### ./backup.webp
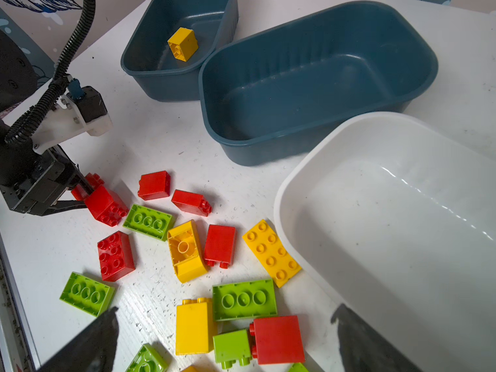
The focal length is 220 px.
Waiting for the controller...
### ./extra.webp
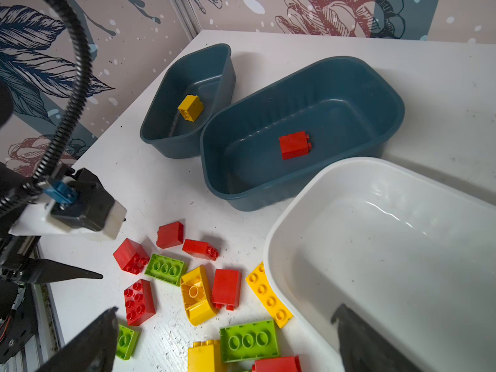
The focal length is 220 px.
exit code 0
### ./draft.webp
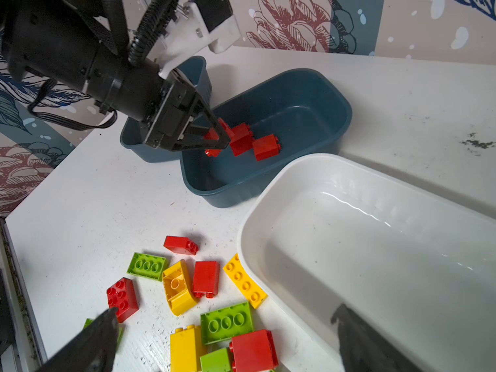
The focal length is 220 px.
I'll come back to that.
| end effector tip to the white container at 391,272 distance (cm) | 22.9 |
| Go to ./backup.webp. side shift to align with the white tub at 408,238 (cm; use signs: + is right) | +17.9 |
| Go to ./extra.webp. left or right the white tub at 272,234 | right |
